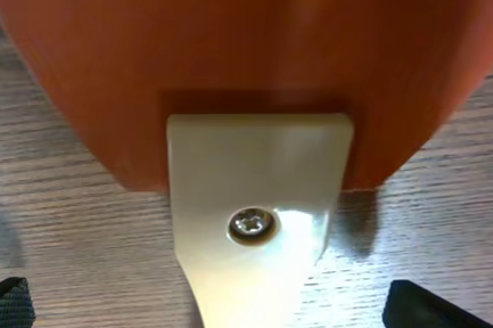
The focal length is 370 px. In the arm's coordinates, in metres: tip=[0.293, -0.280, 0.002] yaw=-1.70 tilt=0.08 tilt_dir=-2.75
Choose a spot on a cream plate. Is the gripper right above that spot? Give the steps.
Cream plate: pixel (259, 265)
Where the gripper would land: (203, 297)
Error right in the image ≈ 0.013 m
Error up in the image ≈ 0.014 m
Image right, in the arm's axes = (cos(yaw), sin(yaw)) = (cos(-1.70), sin(-1.70)) = (-0.129, -0.992)
Image up, in the arm's axes = (-sin(yaw), cos(yaw)) = (0.992, -0.129)
Move = error right · image right + error up · image up = 0.013 · (-0.129, -0.992) + 0.014 · (0.992, -0.129) = (0.012, -0.015) m
Goal = tip + move = (0.293, -0.280) + (0.012, -0.015) = (0.305, -0.295) m
Length of the move = √(0.012² + (-0.015)²) = 0.019 m
Lined up (within 0.02 m)? 0.019 < 0.02, so yes
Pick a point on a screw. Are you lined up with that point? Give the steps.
Screw: pixel (252, 223)
Where the gripper would land: (203, 297)
Error right in the image ≈ 0.011 m
Error up in the image ≈ 0.026 m
Image right, in the arm's axes = (cos(yaw), sin(yaw)) = (cos(-1.70), sin(-1.70)) = (-0.129, -0.992)
Image up, in the arm's axes = (-sin(yaw), cos(yaw)) = (0.992, -0.129)
Move = error right · image right + error up · image up = 0.011 · (-0.129, -0.992) + 0.026 · (0.992, -0.129) = (0.024, -0.014) m
Goal = tip + move = (0.293, -0.280) + (0.024, -0.014) = (0.317, -0.294) m
Length of the move = √(0.024² + (-0.014)²) = 0.028 m
Lined up (within 0.02 m)? 0.028 ≥ 0.02, so no
